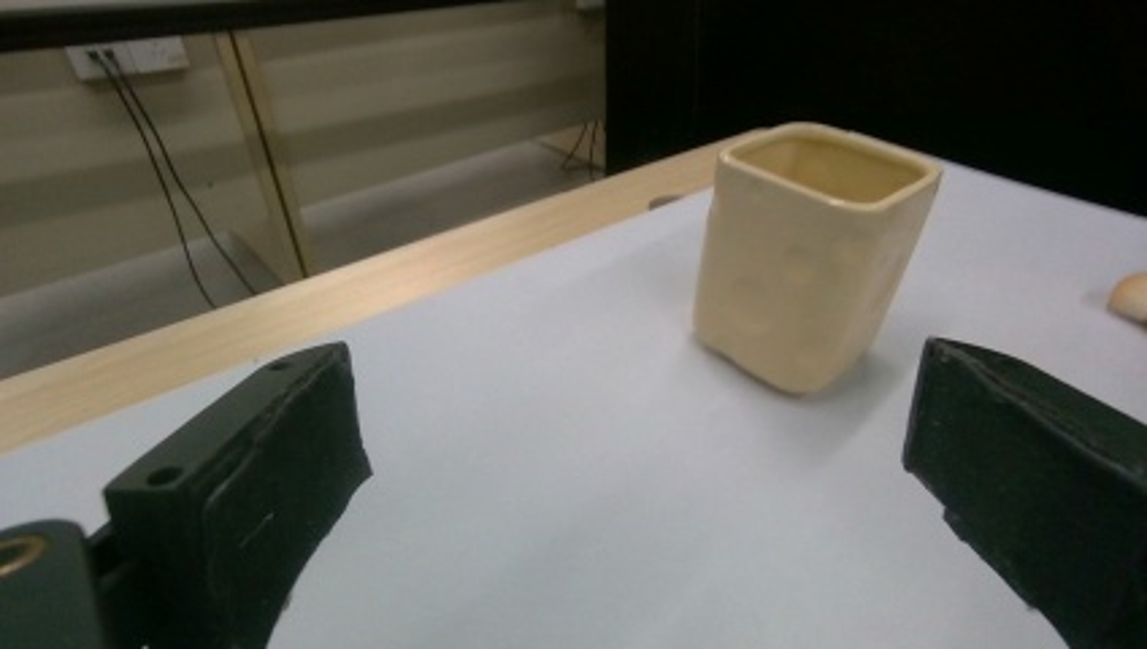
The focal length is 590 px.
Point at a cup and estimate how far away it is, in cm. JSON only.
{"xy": [799, 301], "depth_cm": 26.1}
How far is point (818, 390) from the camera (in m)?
0.303
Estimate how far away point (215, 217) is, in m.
1.270
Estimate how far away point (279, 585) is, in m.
0.070
